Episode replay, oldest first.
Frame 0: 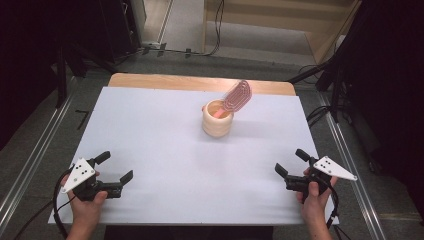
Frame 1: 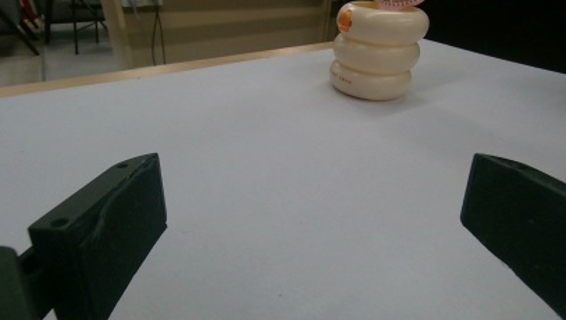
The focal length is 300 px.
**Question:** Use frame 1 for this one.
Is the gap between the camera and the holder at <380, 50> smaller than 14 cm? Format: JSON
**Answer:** {"estimate": false}

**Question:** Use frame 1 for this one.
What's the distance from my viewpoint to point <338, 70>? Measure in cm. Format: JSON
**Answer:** {"estimate_cm": 36.9}

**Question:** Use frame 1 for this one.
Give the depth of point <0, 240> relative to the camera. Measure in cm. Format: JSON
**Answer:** {"estimate_cm": 17.2}

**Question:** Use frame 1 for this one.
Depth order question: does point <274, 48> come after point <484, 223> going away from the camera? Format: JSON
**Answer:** {"estimate": true}

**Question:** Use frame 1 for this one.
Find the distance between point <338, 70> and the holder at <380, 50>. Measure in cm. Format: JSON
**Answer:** {"estimate_cm": 5.6}

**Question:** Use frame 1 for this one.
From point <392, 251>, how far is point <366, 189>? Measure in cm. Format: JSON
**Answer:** {"estimate_cm": 5.7}

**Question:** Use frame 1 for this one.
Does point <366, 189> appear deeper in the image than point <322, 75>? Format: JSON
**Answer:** {"estimate": false}

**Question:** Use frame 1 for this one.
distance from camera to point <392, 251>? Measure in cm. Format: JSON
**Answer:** {"estimate_cm": 18.3}

